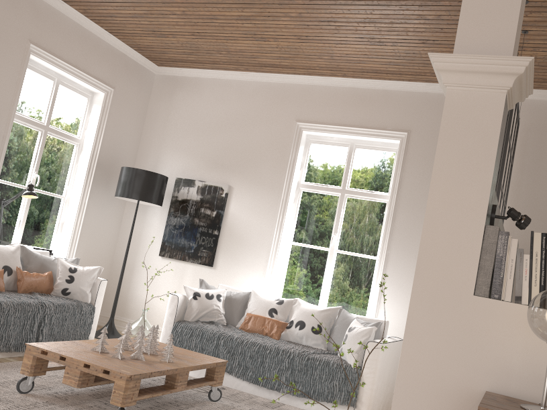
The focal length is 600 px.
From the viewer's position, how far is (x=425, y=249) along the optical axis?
2313 millimetres

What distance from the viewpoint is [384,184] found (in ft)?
19.9

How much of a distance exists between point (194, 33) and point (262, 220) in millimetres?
1999

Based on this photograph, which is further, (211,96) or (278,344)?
(211,96)

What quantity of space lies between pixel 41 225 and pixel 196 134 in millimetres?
1914

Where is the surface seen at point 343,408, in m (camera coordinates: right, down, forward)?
(0.53, 1.55, 4.50)

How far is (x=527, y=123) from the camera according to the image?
543 centimetres

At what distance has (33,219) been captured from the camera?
608 cm

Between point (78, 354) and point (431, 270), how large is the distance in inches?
90.3

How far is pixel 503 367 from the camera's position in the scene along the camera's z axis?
2131 millimetres

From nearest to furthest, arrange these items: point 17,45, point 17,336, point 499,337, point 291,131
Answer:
1. point 499,337
2. point 17,336
3. point 17,45
4. point 291,131

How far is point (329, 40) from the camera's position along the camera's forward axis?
207 inches

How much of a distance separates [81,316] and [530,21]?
4.23 metres

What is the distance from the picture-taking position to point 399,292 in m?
5.62

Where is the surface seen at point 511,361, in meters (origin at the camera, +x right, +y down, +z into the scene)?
(0.86, 0.56, 2.12)

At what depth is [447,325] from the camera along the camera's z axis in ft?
7.32

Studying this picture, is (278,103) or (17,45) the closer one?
(17,45)

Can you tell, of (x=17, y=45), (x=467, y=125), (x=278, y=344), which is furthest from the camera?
(x=17, y=45)

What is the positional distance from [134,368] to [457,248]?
2120mm

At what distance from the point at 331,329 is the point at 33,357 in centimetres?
256

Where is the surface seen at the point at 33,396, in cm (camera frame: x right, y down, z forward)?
(-143, 115, 360)

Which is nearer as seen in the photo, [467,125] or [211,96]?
[467,125]

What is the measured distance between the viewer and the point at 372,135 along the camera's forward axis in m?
6.02
